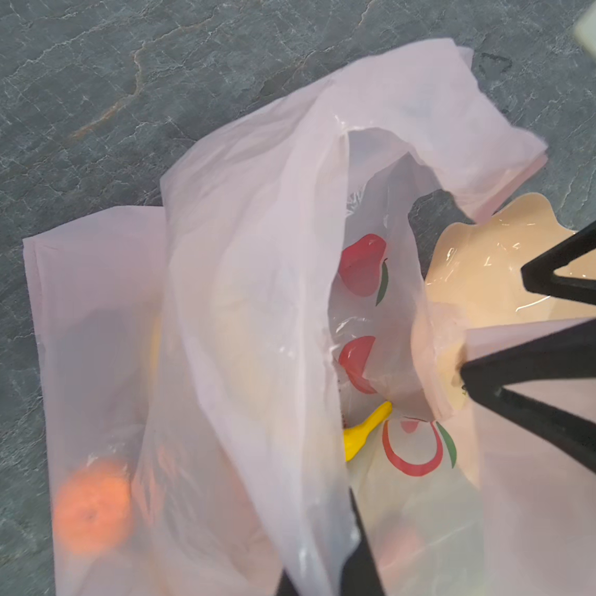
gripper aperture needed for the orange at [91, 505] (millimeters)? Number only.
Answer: 57
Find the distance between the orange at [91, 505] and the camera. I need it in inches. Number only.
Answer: 10.6
